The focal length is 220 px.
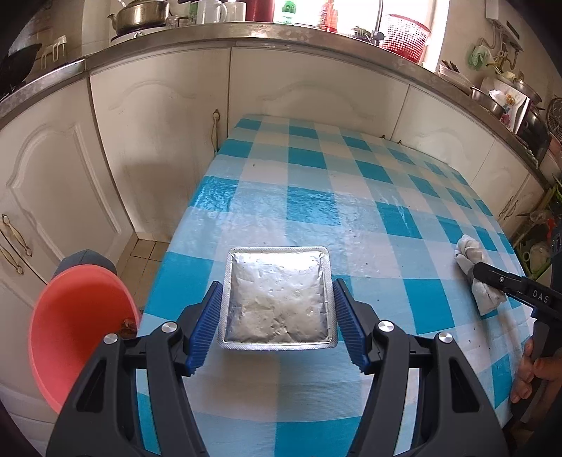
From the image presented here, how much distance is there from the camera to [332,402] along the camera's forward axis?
0.327 feet

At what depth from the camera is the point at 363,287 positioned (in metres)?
0.164

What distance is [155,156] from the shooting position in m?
0.510

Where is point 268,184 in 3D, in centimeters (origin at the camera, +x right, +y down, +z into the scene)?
(-1.1, -5.3, 24.5)

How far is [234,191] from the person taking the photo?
0.752 ft

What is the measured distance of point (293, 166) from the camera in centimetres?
28.1

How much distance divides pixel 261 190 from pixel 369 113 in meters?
0.372

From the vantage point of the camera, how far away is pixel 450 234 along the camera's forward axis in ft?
0.766

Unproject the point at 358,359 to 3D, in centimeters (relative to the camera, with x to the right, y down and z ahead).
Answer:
(3.1, 5.0, 6.9)

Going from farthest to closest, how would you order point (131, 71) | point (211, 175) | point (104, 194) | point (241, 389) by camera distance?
point (104, 194), point (131, 71), point (211, 175), point (241, 389)

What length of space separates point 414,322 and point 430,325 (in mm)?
19

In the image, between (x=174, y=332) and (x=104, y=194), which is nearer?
(x=174, y=332)

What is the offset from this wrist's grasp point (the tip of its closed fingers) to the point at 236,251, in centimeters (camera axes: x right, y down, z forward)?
(-2.7, -2.1, 0.8)

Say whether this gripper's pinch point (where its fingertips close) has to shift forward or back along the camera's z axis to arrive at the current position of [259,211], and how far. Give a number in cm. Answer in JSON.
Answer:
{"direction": "forward", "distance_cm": 8.1}

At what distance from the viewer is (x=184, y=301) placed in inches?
5.40

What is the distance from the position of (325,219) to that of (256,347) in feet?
0.487

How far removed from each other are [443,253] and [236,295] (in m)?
0.242

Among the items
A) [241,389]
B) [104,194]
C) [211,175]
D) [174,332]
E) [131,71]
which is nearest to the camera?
[174,332]

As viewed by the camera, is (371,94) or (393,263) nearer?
(393,263)

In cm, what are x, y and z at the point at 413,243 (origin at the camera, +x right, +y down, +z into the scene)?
(15.4, 1.5, 20.9)

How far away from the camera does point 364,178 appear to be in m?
0.290

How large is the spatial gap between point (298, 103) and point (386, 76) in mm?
217

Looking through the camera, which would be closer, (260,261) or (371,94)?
(260,261)

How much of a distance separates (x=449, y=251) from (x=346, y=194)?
0.158 metres

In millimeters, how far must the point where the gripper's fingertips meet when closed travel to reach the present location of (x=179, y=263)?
83

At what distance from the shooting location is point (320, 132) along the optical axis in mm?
397

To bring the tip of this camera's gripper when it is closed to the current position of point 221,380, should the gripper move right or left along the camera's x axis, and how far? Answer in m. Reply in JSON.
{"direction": "left", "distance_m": 0.034}
